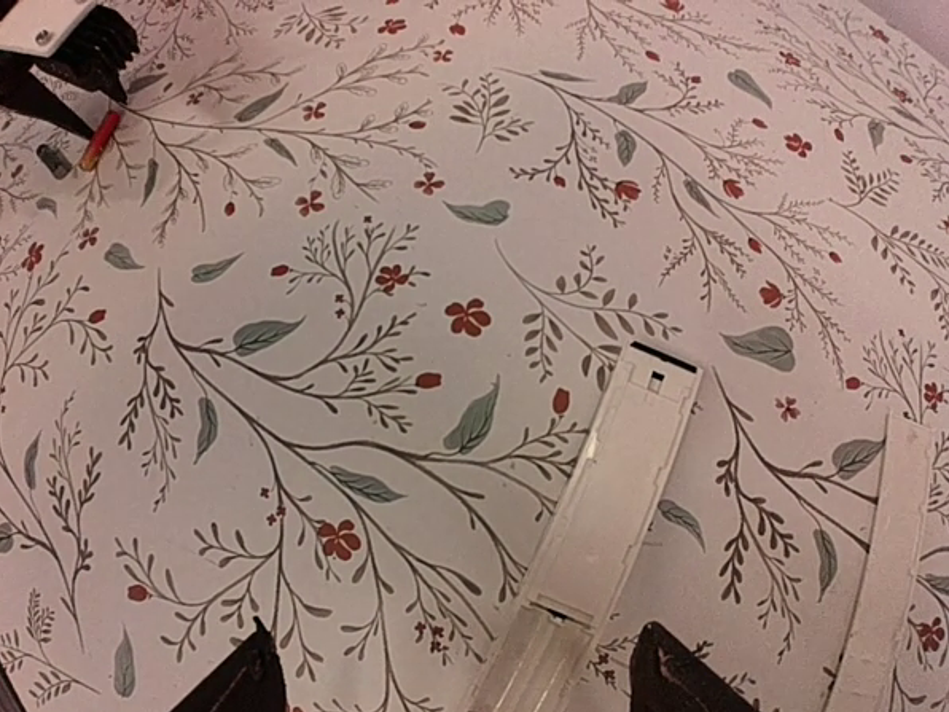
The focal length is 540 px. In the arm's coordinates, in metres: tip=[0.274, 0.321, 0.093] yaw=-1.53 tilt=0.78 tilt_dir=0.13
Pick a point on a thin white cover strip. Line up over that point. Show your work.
Thin white cover strip: at (895, 588)
Going straight down, the gripper lands at: (476, 614)
Error right in the picture ~ 0.172 m
Error up in the picture ~ -0.014 m (as if seen from straight overhead; perspective puts the point's pixel above the landing spot)
Picture right, in the arm's axes = (cos(yaw), sin(yaw)) = (cos(-1.53), sin(-1.53)) = (0.041, -0.999)
Picture up, in the arm's axes = (-sin(yaw), cos(yaw)) = (0.999, 0.041)
Move = error right * picture right + error up * picture up = 0.172 * (0.041, -0.999) + (-0.014) * (0.999, 0.041) = (-0.007, -0.172) m
Goal = tip + move = (0.274, 0.321) + (-0.007, -0.172) = (0.267, 0.149) m
Length of the move = sqrt((-0.007)**2 + (-0.172)**2) = 0.172 m
Lined up to begin with (within 0.02 m)? 0.172 >= 0.02, so no
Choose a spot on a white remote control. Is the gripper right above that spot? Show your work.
White remote control: at (613, 510)
Going straight down, the gripper lands at: (476, 614)
Error right in the picture ~ 0.044 m
Error up in the picture ~ 0.031 m
Picture right, in the arm's axes = (cos(yaw), sin(yaw)) = (cos(-1.53), sin(-1.53)) = (0.041, -0.999)
Picture up, in the arm's axes = (-sin(yaw), cos(yaw)) = (0.999, 0.041)
Move = error right * picture right + error up * picture up = 0.044 * (0.041, -0.999) + 0.031 * (0.999, 0.041) = (0.033, -0.043) m
Goal = tip + move = (0.274, 0.321) + (0.033, -0.043) = (0.307, 0.278) m
Length of the move = sqrt(0.033**2 + (-0.043)**2) = 0.054 m
Lined up (within 0.02 m)? 0.054 >= 0.02, so no
